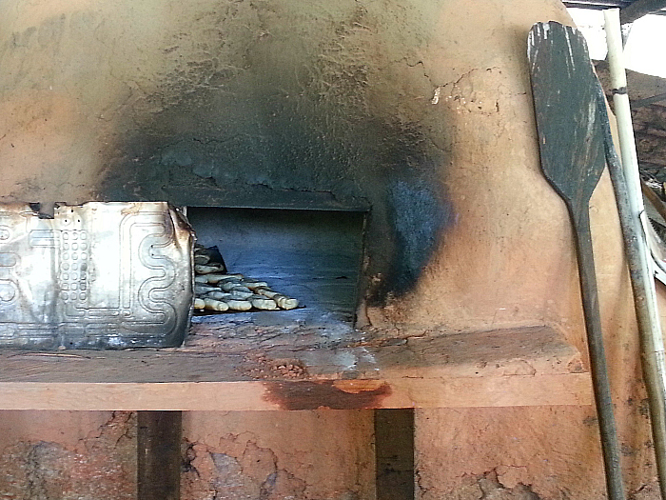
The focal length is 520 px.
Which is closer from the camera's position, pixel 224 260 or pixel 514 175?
pixel 514 175

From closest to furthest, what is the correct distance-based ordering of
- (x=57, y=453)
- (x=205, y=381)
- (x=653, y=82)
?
(x=205, y=381), (x=57, y=453), (x=653, y=82)

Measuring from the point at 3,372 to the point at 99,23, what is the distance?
2.46ft

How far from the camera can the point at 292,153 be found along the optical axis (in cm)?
115

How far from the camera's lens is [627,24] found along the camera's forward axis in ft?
8.65

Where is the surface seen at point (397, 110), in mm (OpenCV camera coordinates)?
(141, -308, 1154)

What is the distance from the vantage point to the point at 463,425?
4.04ft

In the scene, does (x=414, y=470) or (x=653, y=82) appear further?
(x=653, y=82)

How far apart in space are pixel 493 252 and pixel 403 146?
0.30 metres

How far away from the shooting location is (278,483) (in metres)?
1.31

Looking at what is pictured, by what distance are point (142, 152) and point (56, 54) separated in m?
0.29

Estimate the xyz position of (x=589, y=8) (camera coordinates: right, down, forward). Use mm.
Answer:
(1063, -1002, 2176)

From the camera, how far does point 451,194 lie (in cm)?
114

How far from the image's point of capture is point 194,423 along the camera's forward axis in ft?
4.30

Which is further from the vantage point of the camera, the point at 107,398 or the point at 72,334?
the point at 72,334

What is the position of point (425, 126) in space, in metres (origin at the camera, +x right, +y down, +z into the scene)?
(0.20, -0.27, 1.15)

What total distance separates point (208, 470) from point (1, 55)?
108cm

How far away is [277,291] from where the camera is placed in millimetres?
1507

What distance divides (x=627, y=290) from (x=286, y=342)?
78cm

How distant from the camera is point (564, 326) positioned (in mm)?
1147

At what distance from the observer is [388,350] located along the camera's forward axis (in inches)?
40.4

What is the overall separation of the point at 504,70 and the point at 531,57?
0.21 ft

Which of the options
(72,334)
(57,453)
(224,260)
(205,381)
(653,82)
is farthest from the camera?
(653,82)
